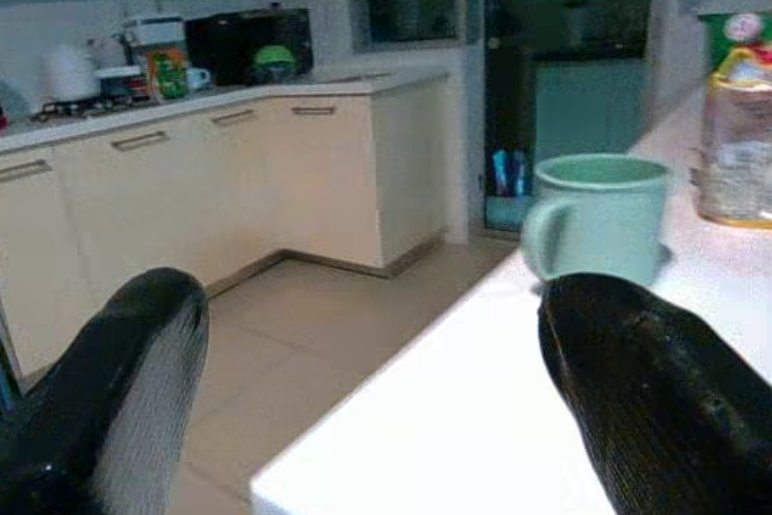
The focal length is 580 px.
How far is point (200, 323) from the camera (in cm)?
10.6
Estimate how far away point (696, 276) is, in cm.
35.9
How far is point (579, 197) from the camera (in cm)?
33.5
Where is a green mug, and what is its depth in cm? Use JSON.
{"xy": [599, 215], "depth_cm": 33.3}
